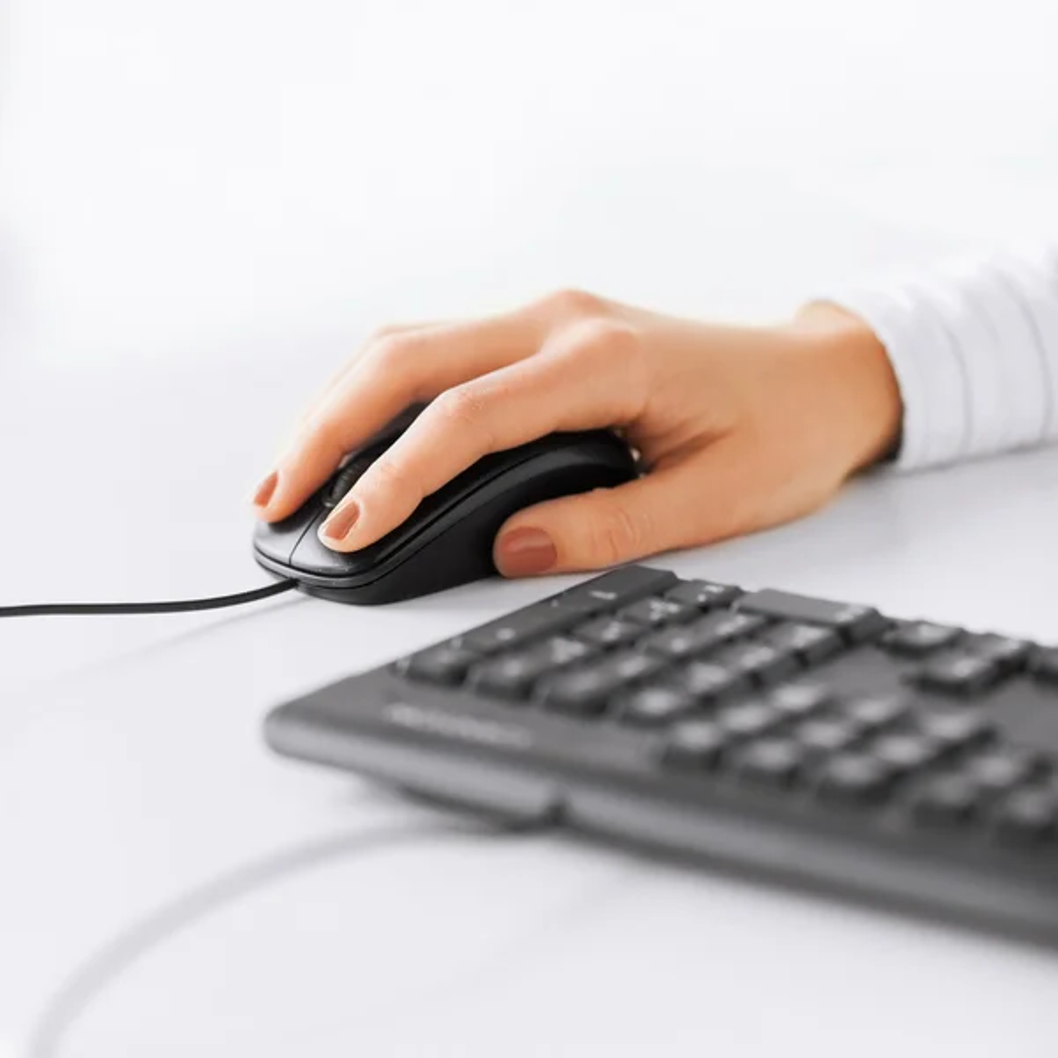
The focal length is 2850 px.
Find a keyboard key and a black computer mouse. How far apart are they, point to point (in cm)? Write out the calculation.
Keyboard key: pixel (815, 612), depth: about 65.5 cm
Black computer mouse: pixel (438, 517), depth: about 76.6 cm
Gap across the image: about 9.3 cm
Depth gap = 76.6 - 65.5 = 11.1 cm
Distance = sqrt(gap across the image^2 + depth gap^2) = sqrt(9.3^2 + 11.1^2) = 14.5 cm
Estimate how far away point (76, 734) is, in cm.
67.3
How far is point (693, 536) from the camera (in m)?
0.804
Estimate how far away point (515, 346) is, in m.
0.827
